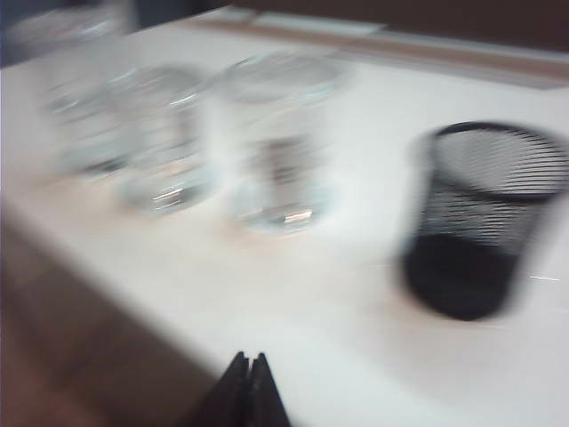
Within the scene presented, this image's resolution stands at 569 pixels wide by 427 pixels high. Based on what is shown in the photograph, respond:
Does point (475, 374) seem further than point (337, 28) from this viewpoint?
No

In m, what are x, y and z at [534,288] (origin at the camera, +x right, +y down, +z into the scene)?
(0.169, 0.053, 0.279)

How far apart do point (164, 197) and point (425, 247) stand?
23.9cm

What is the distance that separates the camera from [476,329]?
0.837 ft

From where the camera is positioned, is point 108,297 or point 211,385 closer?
point 211,385

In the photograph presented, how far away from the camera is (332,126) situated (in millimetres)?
495

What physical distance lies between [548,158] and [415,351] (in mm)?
138

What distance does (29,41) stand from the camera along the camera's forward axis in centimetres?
33.9

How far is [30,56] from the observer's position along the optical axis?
0.35 metres

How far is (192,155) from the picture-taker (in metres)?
0.35

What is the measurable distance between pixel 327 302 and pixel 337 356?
0.04 metres

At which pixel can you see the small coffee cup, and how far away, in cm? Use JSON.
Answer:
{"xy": [164, 143], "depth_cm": 33.4}

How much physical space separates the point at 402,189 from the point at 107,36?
29.6cm

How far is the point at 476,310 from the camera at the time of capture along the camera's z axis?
257 mm

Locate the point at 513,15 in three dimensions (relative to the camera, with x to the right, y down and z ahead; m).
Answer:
(0.363, -0.319, 0.657)

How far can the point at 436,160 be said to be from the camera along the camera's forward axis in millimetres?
237

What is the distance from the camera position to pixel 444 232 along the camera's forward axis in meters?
0.24

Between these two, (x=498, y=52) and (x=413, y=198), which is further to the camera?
(x=498, y=52)
